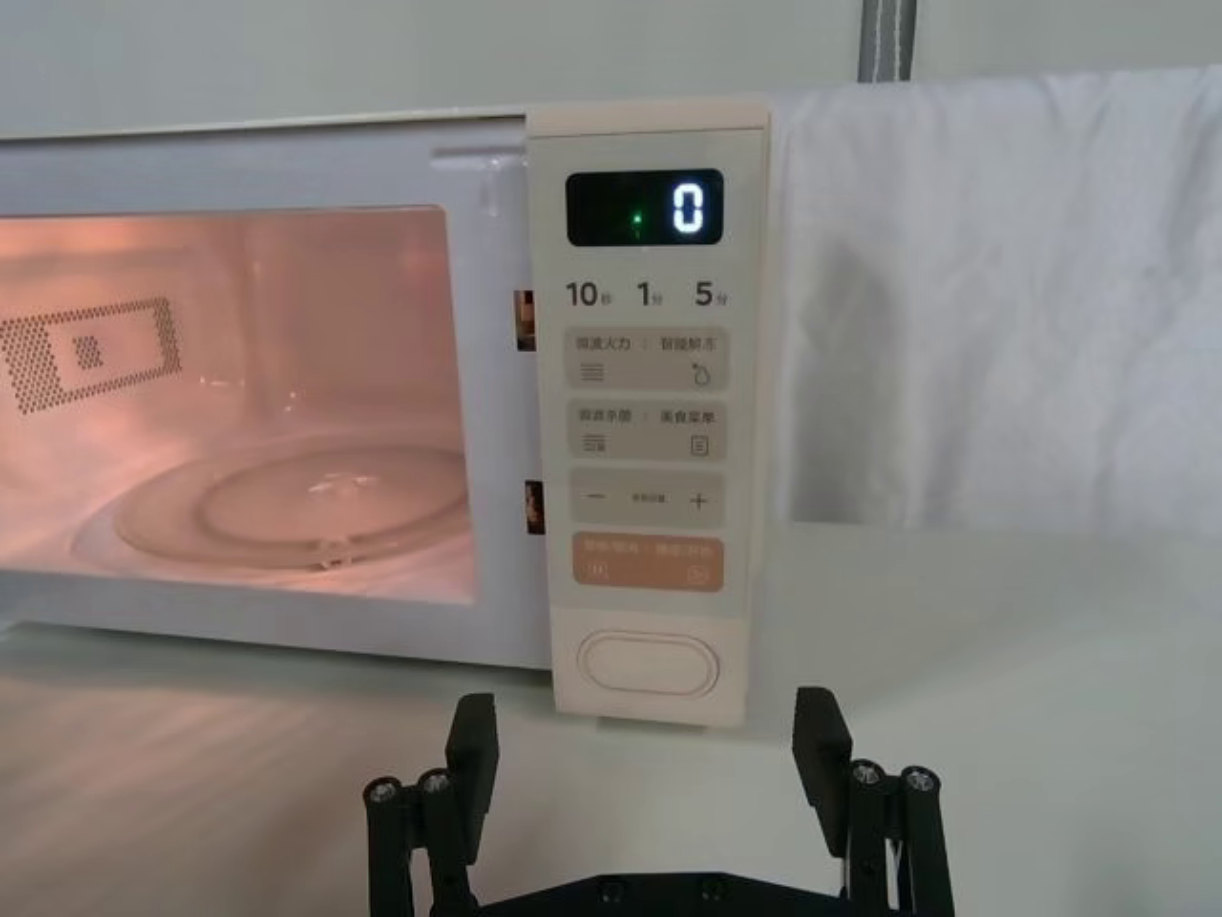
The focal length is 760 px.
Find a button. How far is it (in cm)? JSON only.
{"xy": [621, 660], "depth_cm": 30.8}
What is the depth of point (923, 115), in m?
0.55
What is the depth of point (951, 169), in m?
0.55
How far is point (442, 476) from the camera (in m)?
0.49
